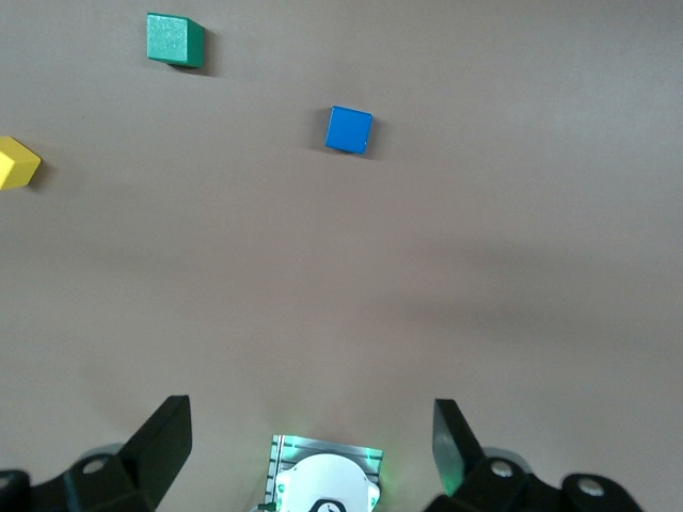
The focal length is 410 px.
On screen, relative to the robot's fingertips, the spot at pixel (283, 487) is lower.
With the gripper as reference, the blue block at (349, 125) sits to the right.
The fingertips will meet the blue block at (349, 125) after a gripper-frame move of 21 mm to the right, 181 mm up and 365 mm forward.
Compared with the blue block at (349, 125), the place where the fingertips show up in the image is lower.
